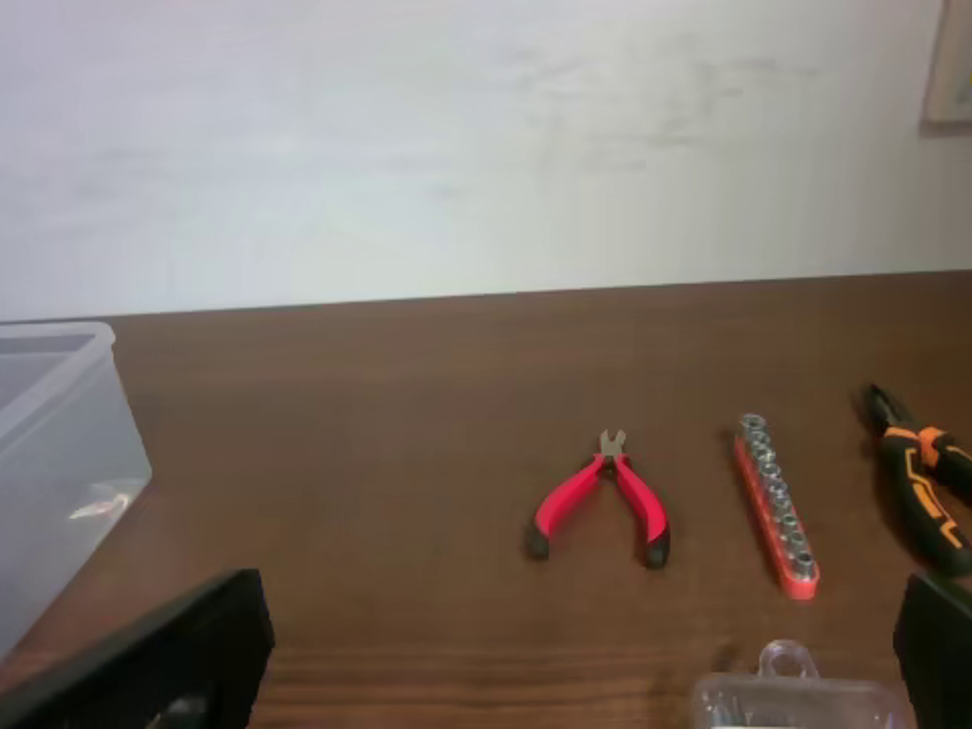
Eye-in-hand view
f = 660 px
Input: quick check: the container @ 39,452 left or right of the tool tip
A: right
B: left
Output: B
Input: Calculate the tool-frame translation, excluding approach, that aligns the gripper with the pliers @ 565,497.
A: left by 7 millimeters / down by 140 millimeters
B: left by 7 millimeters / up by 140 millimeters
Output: A
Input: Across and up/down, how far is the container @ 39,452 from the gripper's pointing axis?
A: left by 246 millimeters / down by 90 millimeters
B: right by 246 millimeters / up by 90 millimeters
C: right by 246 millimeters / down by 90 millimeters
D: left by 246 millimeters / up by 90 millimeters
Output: A
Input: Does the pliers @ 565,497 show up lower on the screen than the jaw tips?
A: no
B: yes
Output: A
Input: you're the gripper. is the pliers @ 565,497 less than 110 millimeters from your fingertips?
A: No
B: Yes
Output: A
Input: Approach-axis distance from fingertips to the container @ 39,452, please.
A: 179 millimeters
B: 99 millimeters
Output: A
